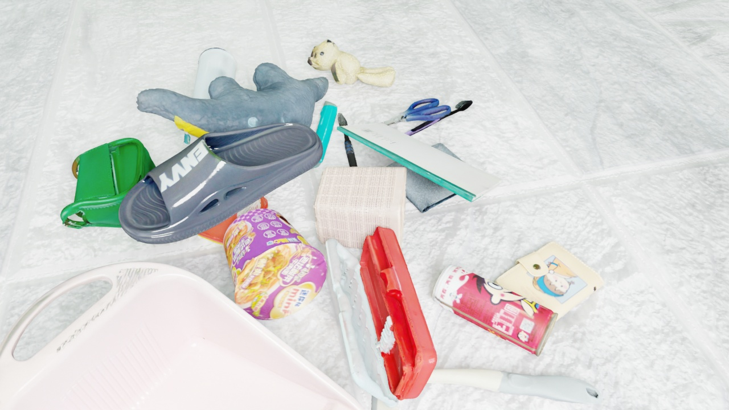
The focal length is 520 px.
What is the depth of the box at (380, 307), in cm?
56.8
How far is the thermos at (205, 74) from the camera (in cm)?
85.5
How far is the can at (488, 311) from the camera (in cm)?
59.9
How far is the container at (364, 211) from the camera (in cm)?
68.6
